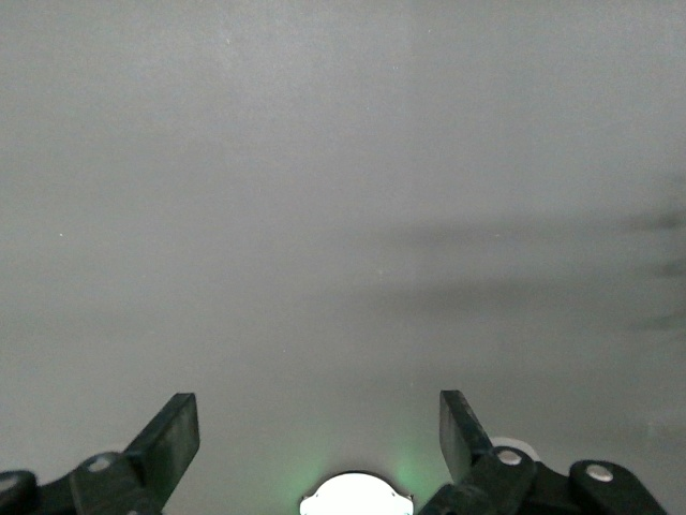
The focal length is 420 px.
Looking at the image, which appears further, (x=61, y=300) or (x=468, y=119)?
(x=61, y=300)

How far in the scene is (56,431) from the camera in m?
0.673

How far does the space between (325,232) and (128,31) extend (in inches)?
13.00

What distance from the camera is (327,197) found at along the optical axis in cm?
53.4

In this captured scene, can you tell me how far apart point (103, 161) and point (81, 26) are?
154 millimetres

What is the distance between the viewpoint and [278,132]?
1.674 ft

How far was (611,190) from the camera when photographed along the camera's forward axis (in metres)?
0.516

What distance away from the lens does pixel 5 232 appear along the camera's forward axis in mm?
566

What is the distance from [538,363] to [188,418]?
571mm

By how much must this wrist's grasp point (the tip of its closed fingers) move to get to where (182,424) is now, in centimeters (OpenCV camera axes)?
(-4.4, -0.8, -2.7)

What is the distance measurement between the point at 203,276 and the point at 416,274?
294mm

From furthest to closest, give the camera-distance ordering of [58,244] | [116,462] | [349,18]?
[58,244] > [349,18] > [116,462]

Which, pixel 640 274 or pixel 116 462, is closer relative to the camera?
pixel 116 462

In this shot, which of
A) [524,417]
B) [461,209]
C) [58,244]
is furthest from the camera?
[524,417]

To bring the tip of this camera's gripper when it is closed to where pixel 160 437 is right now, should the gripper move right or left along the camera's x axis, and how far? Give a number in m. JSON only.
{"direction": "left", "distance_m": 0.044}

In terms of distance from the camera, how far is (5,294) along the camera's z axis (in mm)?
596

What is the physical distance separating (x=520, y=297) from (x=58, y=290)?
2.138ft

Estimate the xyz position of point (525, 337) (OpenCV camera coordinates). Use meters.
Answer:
(0.254, 0.106, 0.585)

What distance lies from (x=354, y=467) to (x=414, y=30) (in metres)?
0.634

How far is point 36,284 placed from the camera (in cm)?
58.9

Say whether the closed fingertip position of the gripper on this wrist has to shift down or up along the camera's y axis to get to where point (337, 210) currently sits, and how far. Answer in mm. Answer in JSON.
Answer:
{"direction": "up", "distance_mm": 129}

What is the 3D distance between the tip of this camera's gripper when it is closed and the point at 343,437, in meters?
0.534

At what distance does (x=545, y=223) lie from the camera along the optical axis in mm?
533

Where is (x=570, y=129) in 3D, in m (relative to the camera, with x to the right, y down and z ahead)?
(0.269, -0.159, 0.495)

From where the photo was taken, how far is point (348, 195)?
532 mm

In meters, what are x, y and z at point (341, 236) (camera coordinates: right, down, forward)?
(-0.007, -0.034, 0.549)

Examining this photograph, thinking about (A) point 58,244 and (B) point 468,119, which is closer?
(B) point 468,119
